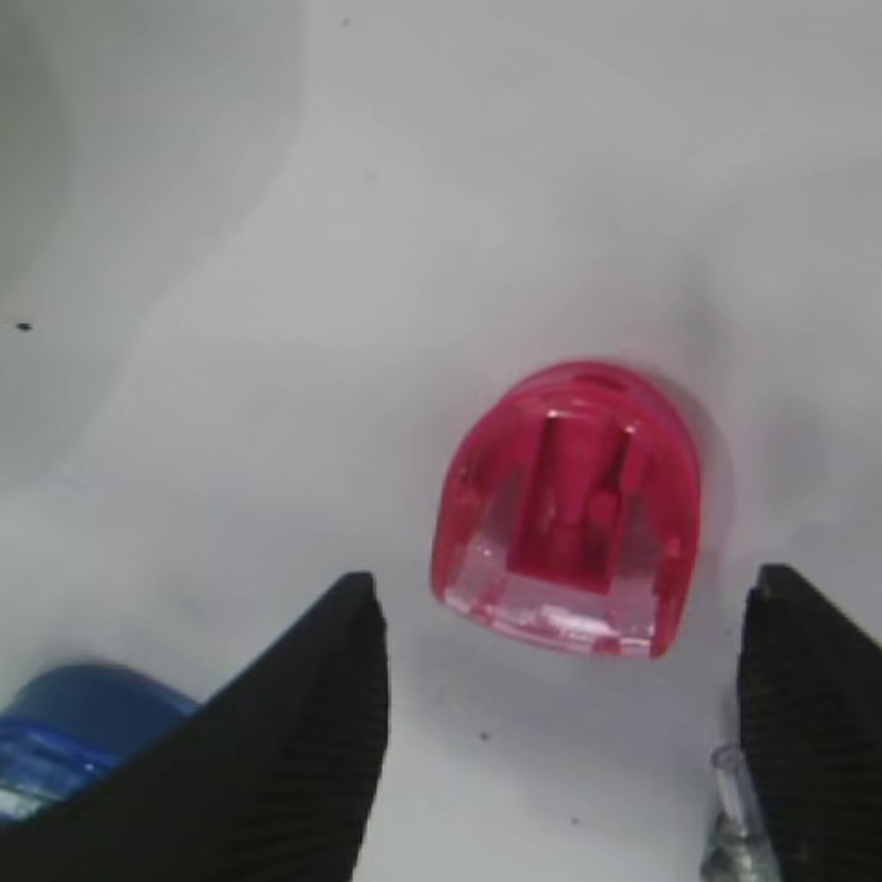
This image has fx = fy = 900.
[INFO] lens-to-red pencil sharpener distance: 0.13 meters
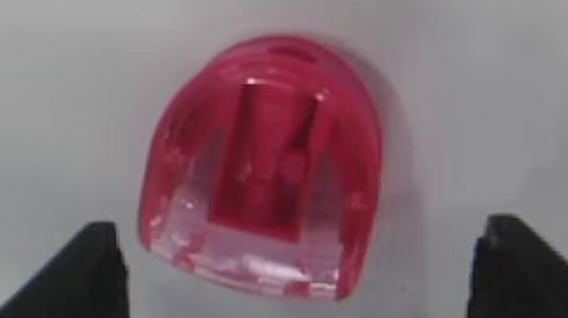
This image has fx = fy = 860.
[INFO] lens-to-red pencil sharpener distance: 0.13 meters
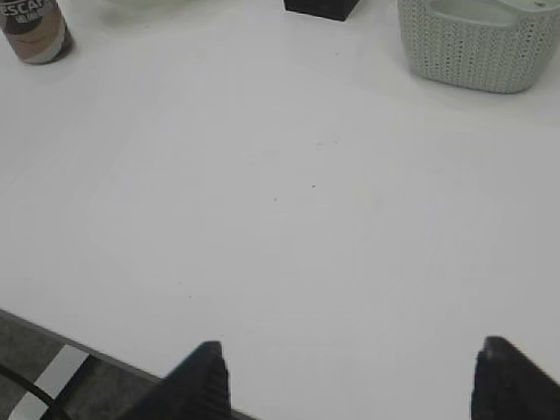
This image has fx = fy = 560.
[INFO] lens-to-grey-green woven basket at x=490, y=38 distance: 0.46 meters
